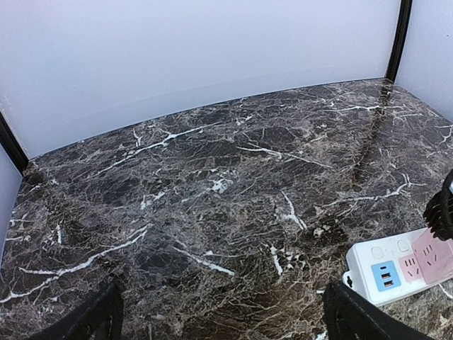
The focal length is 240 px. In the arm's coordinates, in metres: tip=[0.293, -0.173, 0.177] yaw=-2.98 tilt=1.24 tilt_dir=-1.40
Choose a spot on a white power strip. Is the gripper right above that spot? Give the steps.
White power strip: at (384, 274)
Spot straight below the gripper: below the image
Gap right in the image ~ 0.175 m
Gap up in the image ~ 0.044 m
Image right, in the arm's axes = (cos(yaw), sin(yaw)) = (cos(-2.98), sin(-2.98)) = (-0.987, -0.161)
Image up, in the arm's axes = (-sin(yaw), cos(yaw)) = (0.161, -0.987)
Move = gap right * image right + gap up * image up = 0.175 * (-0.987, -0.161) + 0.044 * (0.161, -0.987) = (-0.166, -0.072) m
Goal = tip + move = (0.293, -0.173) + (-0.166, -0.072) = (0.127, -0.245) m
Length of the move = sqrt((-0.166)**2 + (-0.072)**2) = 0.181 m
Lined up (within 0.02 m)? 0.181 >= 0.02, so no
